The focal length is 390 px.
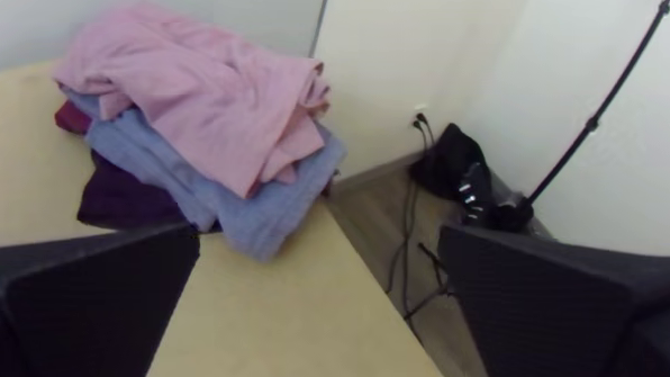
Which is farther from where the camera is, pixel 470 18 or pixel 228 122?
pixel 470 18

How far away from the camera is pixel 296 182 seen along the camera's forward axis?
1.093 feet

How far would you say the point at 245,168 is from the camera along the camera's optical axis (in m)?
0.307

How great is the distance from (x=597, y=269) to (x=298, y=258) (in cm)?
33.5

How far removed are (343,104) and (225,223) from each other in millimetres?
819

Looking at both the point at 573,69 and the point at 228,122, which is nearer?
the point at 228,122

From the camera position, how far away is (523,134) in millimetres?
1509

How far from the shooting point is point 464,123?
1.710m

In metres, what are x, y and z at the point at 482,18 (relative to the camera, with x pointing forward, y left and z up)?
(1.158, -0.513, 0.564)

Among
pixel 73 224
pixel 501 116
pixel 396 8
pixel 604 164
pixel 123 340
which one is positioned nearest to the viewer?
pixel 123 340

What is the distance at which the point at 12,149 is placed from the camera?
0.343m

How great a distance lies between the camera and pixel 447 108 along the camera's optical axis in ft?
4.943

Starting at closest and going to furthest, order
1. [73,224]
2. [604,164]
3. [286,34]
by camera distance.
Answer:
[73,224] → [286,34] → [604,164]

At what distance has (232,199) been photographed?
0.321 meters

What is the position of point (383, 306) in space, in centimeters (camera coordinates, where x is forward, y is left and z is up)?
(36.1, -4.7, -11.5)

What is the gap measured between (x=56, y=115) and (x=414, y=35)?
939 mm

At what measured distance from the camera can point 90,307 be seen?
2.28 inches

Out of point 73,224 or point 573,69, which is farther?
point 573,69

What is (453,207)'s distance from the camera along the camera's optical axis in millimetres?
1695

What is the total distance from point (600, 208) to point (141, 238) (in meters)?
1.688

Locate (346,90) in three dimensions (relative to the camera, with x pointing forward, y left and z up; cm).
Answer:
(104.8, -3.3, 27.0)

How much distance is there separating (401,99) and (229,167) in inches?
40.42

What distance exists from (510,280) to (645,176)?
1544mm
